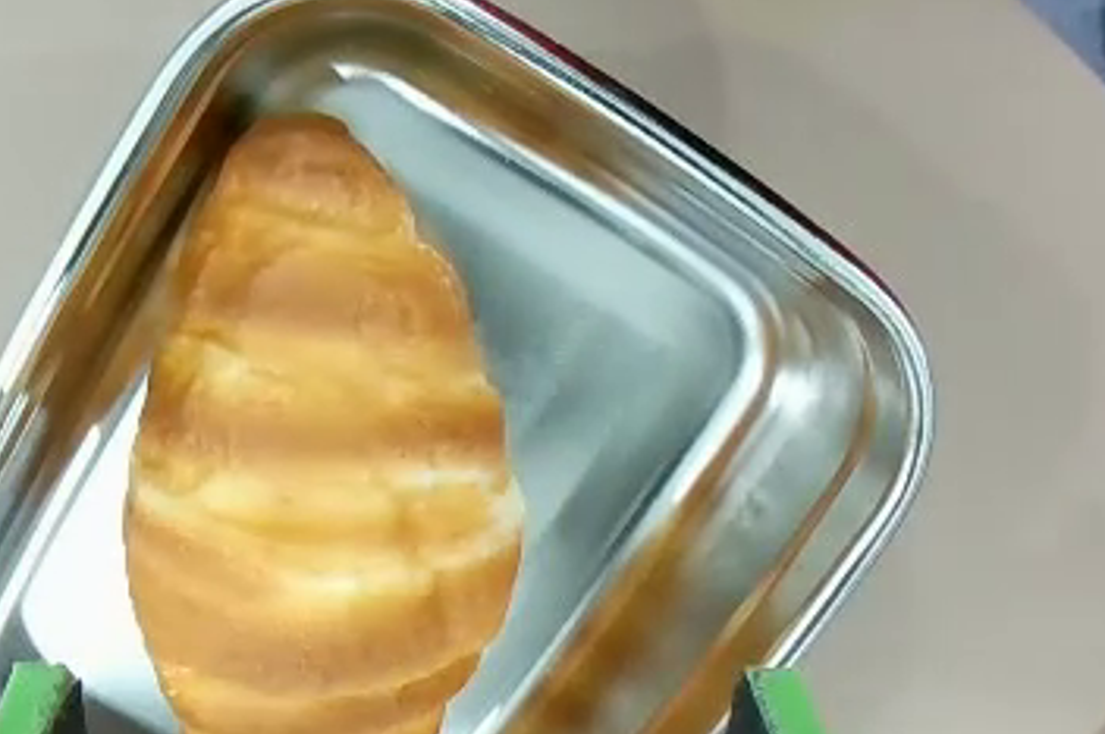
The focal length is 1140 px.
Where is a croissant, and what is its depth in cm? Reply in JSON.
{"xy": [318, 487], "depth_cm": 17.3}
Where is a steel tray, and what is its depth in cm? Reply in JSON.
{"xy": [720, 381], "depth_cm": 21.1}
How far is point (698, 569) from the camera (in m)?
0.204
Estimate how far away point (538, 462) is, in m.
0.217
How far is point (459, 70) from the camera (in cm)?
18.5
